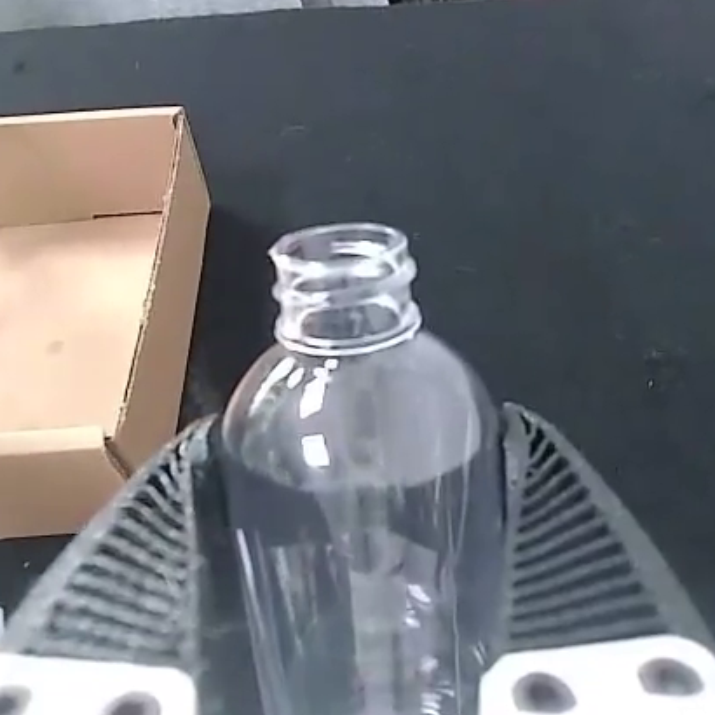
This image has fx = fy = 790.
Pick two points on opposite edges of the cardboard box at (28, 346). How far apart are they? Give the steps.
Real size ~ 15.0 cm
Endpoints: (28, 117), (28, 534)
Apparent size = 534 - 117 = 417 px
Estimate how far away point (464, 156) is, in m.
0.33
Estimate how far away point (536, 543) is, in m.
0.09
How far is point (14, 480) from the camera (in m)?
0.22
